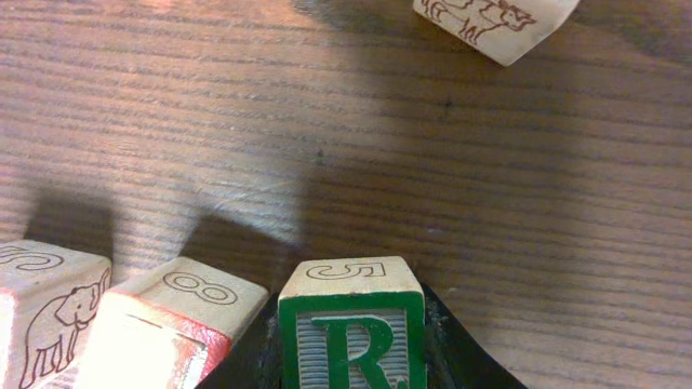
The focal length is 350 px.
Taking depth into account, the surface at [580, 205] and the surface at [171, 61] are 12.3 cm apart.
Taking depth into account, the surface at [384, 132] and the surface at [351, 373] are 6.1 cm apart.
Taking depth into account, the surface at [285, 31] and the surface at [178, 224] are 6.4 cm apart.
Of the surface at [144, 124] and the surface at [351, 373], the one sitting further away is the surface at [144, 124].
